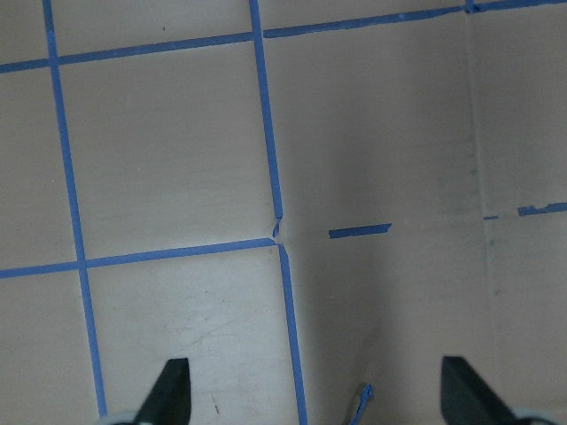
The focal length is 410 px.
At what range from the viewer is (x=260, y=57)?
1.568ft

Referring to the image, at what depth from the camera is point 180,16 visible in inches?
18.77

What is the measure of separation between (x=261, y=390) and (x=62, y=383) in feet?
0.800

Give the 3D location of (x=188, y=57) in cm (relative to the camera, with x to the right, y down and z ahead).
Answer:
(-11.6, -18.0, 47.9)

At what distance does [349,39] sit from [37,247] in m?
0.445

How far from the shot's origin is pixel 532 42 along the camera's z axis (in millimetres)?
474

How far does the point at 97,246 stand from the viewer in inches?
19.31

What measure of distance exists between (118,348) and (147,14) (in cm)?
39.9

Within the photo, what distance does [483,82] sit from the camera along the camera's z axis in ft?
1.564

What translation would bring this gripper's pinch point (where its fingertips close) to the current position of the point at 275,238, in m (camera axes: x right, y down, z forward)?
(-0.026, -0.027, 0.327)

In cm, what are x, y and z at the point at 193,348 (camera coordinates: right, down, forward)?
(-11.3, 16.5, 49.4)

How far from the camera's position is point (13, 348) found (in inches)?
19.55

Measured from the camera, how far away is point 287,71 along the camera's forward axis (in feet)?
1.570

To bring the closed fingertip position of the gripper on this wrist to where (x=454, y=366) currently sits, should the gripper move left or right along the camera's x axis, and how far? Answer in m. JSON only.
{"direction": "right", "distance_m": 0.043}

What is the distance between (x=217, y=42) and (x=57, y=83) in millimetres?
196

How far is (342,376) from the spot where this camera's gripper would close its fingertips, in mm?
366

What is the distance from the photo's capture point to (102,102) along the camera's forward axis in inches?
19.00

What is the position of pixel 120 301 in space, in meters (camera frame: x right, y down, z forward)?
(-0.200, 0.108, 0.493)

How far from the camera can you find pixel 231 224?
0.487 m

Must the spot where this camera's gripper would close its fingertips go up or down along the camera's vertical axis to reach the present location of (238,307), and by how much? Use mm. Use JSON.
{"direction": "down", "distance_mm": 56}

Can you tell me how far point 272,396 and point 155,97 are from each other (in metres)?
0.383

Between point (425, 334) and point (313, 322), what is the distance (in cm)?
13.5
